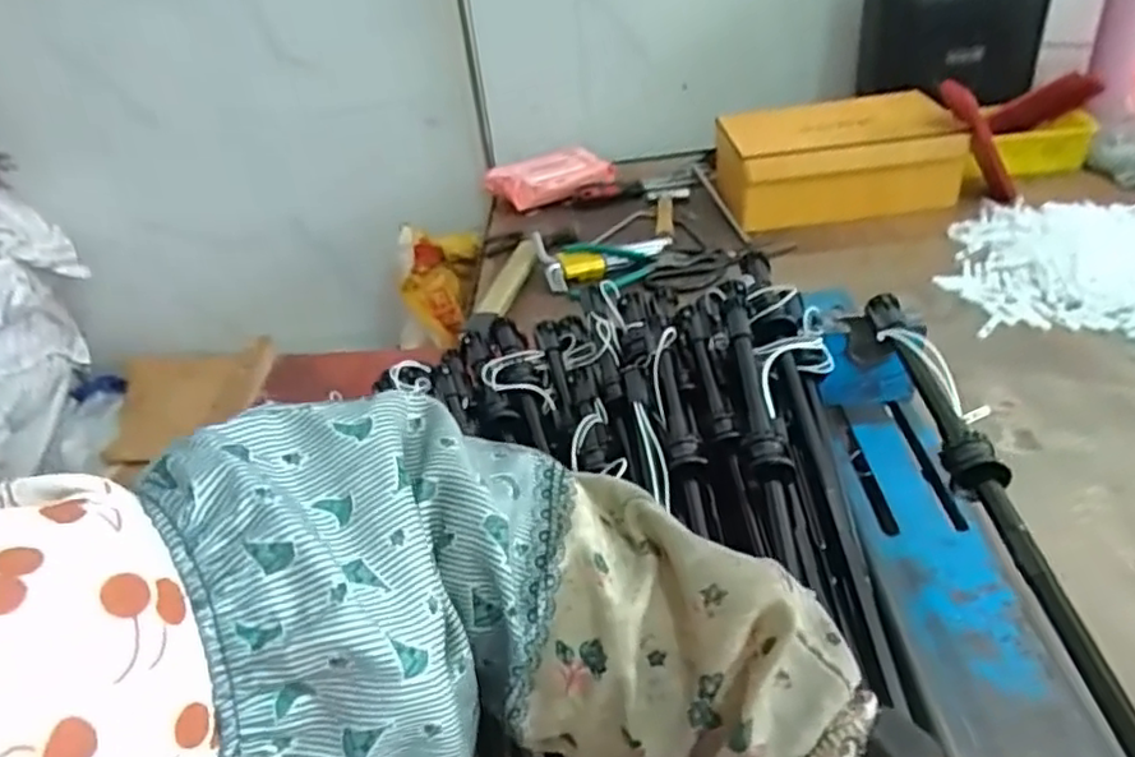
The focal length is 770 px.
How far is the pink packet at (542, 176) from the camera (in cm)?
117.7
